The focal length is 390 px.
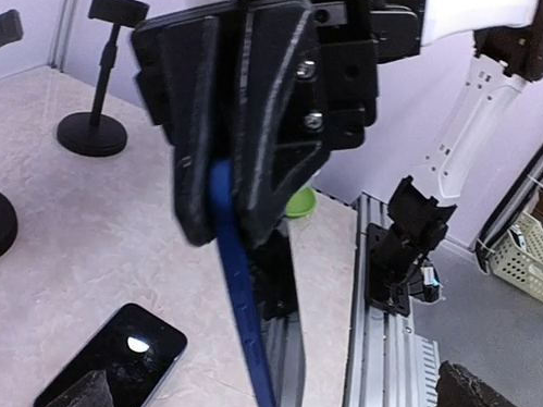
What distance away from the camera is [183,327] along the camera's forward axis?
35.3cm

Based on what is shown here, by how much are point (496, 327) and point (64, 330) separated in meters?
0.631

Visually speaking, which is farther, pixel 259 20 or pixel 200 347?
pixel 200 347

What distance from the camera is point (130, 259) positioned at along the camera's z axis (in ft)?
1.288

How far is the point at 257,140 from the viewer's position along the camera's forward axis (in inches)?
3.93

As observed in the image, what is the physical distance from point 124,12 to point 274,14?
387 mm

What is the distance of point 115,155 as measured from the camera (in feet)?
1.753

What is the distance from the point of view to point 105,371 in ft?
0.892

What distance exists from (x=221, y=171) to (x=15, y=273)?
1.064ft

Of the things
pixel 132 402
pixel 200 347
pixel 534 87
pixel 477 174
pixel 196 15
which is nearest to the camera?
pixel 196 15

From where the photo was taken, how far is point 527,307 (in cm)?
65.5

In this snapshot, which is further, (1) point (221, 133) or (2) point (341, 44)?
(2) point (341, 44)

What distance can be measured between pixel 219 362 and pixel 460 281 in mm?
485

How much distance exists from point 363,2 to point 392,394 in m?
0.387

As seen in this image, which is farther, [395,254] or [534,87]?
[534,87]

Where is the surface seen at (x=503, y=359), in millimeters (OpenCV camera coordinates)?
(360, 242, 489)

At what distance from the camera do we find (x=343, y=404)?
1.152 feet

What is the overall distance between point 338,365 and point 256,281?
0.323 meters

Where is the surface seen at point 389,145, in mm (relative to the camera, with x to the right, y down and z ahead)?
(224, -111, 707)

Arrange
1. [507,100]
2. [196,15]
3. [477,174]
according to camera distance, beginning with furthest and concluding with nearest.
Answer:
[477,174] → [507,100] → [196,15]

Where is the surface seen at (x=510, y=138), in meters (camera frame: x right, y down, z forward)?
(0.461, -0.125, 0.636)

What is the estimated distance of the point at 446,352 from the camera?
461 millimetres

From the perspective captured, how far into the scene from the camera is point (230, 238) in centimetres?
10.1
